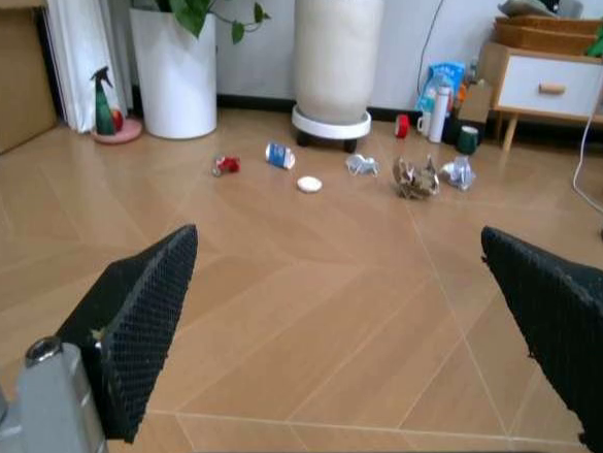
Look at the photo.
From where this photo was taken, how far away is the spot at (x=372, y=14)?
The camera is 1.41 meters from the spot at (x=372, y=14).

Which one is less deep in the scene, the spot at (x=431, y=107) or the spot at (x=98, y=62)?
I'd say the spot at (x=98, y=62).

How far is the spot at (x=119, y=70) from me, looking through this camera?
Around 1.69 meters.

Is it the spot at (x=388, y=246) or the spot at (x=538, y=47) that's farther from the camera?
The spot at (x=538, y=47) is further.

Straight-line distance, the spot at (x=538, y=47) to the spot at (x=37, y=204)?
That's roughly 2.21 meters.

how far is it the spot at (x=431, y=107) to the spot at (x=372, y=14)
About 0.63 meters.

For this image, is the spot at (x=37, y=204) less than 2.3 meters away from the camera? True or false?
True

